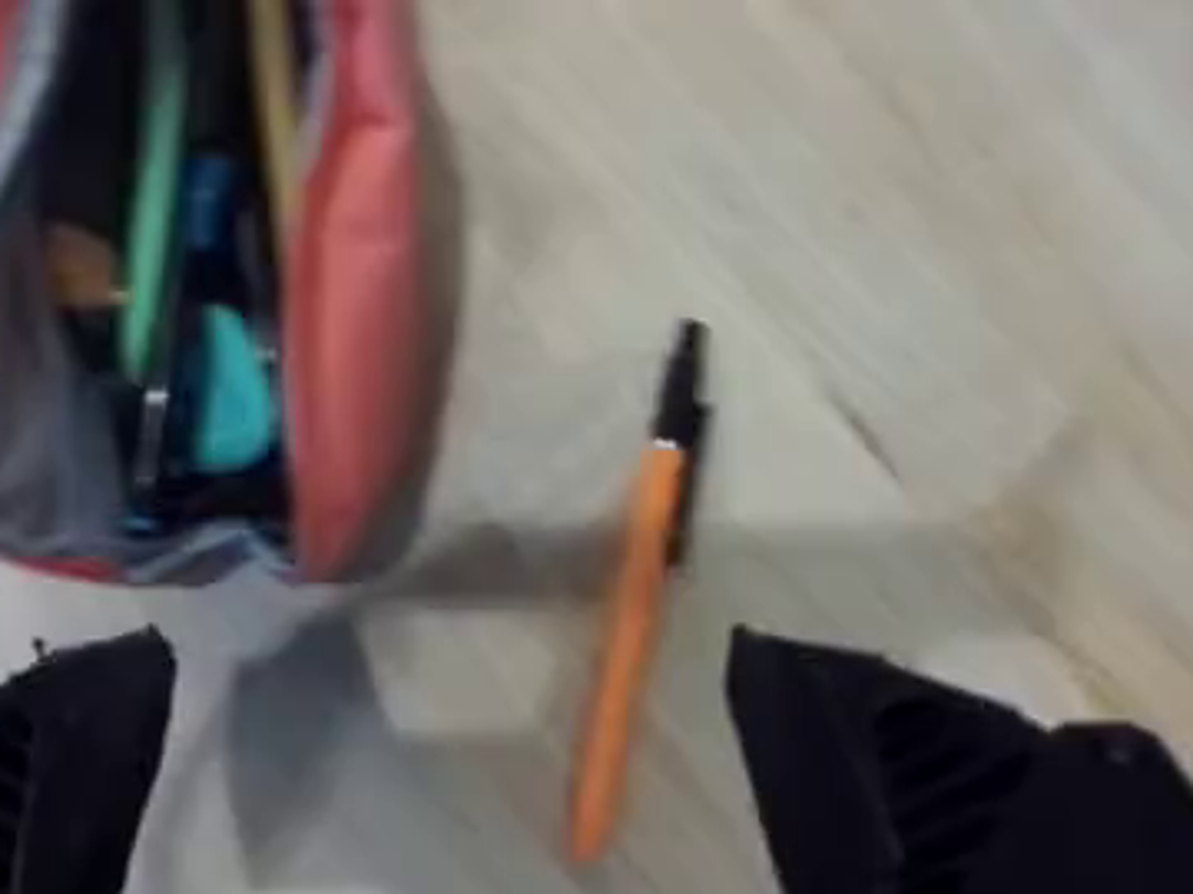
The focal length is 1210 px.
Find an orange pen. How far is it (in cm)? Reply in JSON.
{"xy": [627, 604], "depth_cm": 31.9}
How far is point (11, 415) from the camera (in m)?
0.263
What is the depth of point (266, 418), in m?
0.292
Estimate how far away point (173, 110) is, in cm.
29.2
